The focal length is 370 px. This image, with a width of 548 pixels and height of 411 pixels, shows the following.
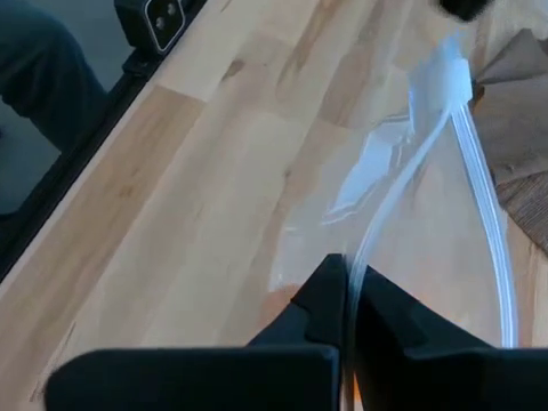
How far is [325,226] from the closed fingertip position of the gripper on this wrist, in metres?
0.17

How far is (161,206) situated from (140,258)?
1.57 inches

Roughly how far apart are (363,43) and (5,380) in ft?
1.23

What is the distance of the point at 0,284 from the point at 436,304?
0.29m

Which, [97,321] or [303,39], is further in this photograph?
[303,39]

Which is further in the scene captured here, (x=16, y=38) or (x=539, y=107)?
(x=16, y=38)

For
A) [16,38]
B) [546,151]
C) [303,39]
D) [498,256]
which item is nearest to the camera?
[498,256]

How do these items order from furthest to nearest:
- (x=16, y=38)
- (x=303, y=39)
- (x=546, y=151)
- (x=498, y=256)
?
1. (x=16, y=38)
2. (x=303, y=39)
3. (x=546, y=151)
4. (x=498, y=256)

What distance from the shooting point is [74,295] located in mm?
247

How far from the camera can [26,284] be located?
0.25m

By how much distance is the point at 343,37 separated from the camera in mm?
351

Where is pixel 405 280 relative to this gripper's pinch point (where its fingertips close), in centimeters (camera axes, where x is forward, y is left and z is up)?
(15.2, -7.5, -3.5)

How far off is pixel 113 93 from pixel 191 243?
0.14 meters

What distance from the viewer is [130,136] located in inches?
11.64

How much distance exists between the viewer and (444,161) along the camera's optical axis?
0.30 metres

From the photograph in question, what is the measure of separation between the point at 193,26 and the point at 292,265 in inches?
9.37

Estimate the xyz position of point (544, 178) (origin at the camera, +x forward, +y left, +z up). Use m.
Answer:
(0.293, -0.230, 0.023)

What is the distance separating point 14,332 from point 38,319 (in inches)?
0.54

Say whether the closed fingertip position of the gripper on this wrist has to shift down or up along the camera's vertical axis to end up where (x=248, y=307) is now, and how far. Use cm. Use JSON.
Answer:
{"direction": "down", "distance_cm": 4.9}

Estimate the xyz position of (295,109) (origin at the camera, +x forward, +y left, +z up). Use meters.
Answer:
(0.314, -0.019, 0.082)

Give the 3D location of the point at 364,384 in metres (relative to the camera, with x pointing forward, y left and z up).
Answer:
(0.079, -0.020, -0.039)

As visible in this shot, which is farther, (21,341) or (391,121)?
(391,121)

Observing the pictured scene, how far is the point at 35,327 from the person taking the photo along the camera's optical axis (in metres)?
0.24

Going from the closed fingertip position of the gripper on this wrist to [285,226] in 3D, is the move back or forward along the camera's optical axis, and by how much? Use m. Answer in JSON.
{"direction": "forward", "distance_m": 0.164}

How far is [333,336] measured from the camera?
0.201 feet

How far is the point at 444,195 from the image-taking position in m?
0.28

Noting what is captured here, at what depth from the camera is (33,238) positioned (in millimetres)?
262
